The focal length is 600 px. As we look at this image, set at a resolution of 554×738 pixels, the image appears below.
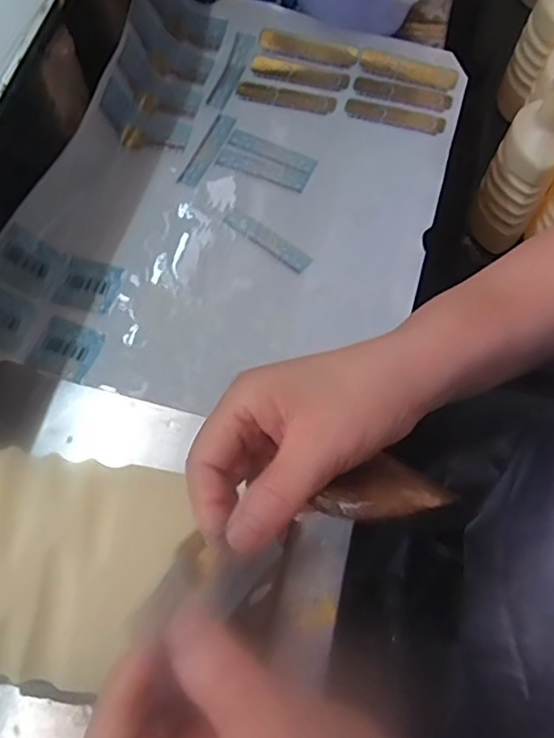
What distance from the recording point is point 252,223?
20.01 inches

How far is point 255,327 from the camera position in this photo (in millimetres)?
473

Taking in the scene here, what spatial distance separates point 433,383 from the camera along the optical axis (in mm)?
282

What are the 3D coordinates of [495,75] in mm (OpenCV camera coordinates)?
(365, -491, 950)

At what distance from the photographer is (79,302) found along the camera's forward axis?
1.631ft

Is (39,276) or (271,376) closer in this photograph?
(271,376)

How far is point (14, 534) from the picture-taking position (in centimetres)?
29.7

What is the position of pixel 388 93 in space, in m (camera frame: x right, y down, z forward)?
(0.107, -0.262, 0.553)

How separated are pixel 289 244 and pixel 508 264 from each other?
215mm

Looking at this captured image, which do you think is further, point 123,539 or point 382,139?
point 382,139

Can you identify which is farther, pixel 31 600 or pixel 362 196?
pixel 362 196

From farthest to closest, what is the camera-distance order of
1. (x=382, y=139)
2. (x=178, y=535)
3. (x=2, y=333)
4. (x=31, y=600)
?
(x=382, y=139), (x=2, y=333), (x=178, y=535), (x=31, y=600)

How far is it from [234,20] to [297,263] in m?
0.264

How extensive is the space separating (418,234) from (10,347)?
33.3 cm

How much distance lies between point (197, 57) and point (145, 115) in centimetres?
8.5

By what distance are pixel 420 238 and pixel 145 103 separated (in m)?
0.278

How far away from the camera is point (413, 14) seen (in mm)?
585

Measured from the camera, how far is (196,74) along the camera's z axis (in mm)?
574

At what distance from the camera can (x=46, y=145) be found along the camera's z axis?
48.8 centimetres

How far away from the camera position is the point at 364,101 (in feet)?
1.807

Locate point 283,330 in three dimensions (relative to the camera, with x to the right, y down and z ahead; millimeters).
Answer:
(7, -31, 474)

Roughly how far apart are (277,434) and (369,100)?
1.327 ft

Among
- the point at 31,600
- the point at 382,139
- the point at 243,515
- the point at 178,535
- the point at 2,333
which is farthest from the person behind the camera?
the point at 382,139
